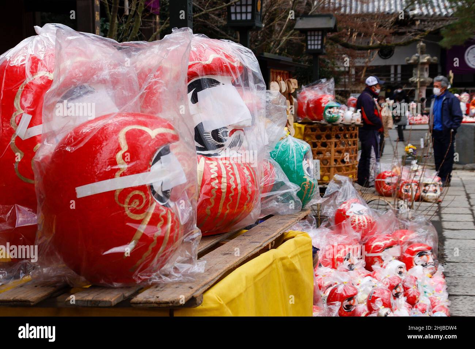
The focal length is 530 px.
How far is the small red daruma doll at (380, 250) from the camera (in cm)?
408.6
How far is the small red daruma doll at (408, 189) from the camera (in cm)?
594.5
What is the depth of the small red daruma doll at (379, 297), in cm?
322.5
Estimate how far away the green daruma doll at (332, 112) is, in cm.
629.7
